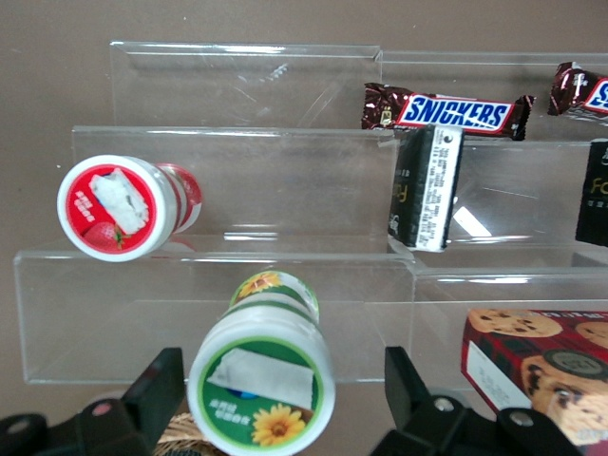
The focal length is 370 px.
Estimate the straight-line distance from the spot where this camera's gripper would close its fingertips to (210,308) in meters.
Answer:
0.083

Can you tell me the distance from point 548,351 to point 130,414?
175mm

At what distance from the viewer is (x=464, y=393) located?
34.6 centimetres

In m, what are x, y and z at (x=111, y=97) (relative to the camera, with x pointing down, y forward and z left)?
(-0.122, 0.338, 0.183)

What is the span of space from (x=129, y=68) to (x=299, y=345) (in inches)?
12.71

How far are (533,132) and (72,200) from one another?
387 millimetres

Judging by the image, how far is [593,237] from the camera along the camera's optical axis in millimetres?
257

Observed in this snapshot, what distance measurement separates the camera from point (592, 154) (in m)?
0.260

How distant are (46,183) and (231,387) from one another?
32.6 centimetres

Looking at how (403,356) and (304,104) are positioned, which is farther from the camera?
(304,104)

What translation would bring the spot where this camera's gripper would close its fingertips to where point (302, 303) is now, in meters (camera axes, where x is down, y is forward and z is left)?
(-0.018, 0.019, -0.007)

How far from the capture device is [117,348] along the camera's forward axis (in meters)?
0.219

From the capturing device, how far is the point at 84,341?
21.7 centimetres

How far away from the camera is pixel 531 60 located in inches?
13.64

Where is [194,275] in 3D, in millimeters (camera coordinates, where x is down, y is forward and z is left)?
(28, 218, 68)

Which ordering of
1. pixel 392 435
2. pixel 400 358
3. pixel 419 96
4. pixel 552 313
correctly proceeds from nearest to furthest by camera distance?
1. pixel 392 435
2. pixel 400 358
3. pixel 552 313
4. pixel 419 96

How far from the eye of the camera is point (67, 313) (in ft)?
0.701

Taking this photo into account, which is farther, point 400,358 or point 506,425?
point 400,358

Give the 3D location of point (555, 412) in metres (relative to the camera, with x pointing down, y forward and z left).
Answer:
(0.071, 0.140, -0.095)

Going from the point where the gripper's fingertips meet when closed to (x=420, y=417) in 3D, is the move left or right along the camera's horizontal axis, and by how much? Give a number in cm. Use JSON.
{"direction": "right", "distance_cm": 3.9}

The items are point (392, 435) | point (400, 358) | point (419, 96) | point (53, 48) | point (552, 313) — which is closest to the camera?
point (392, 435)

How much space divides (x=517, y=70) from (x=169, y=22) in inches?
12.96

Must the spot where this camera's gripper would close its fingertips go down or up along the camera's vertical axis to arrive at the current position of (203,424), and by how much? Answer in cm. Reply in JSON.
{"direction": "down", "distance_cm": 1.8}

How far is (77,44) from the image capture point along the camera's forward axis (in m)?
0.331

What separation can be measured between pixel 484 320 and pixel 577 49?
1.010 feet

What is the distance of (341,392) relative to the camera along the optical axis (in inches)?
15.01

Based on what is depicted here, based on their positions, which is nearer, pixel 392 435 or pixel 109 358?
pixel 392 435
